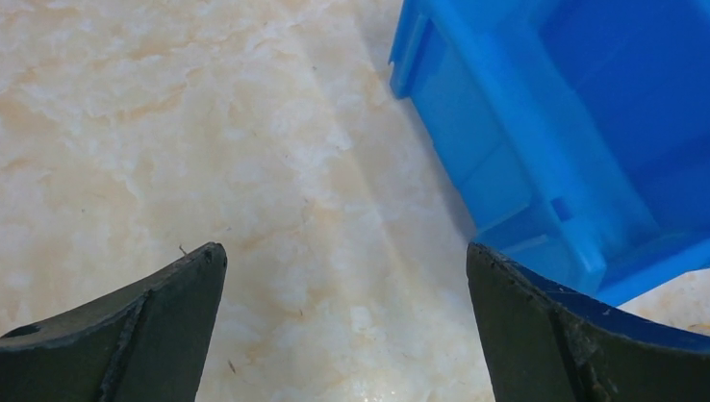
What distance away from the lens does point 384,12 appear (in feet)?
1.159

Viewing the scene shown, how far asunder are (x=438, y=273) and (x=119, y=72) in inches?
11.37

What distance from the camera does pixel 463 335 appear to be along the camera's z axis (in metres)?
0.284

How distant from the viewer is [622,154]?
0.317m

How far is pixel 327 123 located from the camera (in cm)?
32.1

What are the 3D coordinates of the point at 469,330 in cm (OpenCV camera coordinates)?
(7.8, 8.8, 28.5)

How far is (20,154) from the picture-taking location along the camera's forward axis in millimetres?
296

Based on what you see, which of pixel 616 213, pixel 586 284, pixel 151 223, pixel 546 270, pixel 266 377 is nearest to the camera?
pixel 586 284

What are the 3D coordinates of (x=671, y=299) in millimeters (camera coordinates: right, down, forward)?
(228, 71, 301)

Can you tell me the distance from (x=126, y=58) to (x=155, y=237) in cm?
15.0

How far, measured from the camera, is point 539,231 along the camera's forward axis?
8.21 inches

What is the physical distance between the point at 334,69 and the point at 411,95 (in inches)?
2.58

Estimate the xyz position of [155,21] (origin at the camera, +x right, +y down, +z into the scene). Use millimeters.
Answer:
(-165, -148, 335)

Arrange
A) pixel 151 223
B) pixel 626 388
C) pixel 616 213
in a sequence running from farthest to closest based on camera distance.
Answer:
pixel 616 213 > pixel 151 223 > pixel 626 388

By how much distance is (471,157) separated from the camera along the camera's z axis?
0.266 meters

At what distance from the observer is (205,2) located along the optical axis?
34.4 cm

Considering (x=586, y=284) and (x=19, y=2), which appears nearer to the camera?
(x=586, y=284)

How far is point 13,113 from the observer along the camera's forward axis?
30.5cm

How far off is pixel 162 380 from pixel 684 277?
1.162 ft

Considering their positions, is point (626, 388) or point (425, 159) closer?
point (626, 388)

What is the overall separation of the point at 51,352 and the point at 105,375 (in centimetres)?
1.7

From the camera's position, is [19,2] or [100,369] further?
[19,2]

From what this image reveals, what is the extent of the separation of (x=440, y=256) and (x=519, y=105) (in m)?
0.141
